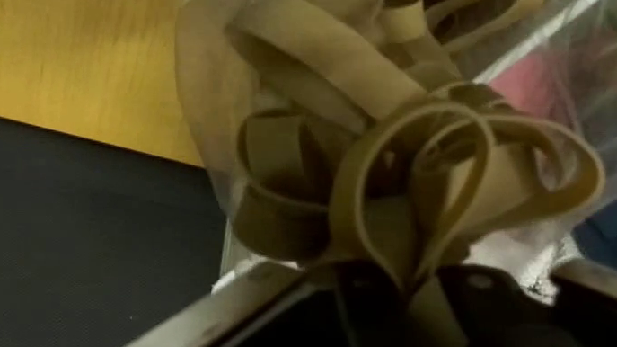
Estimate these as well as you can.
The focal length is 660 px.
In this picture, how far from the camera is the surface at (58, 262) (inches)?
18.2 inches

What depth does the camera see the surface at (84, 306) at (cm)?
45.2 centimetres

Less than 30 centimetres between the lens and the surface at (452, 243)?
Yes

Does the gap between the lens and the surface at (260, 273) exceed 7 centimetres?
Yes

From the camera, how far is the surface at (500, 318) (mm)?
113 millimetres

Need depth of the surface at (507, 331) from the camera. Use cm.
10.5 centimetres

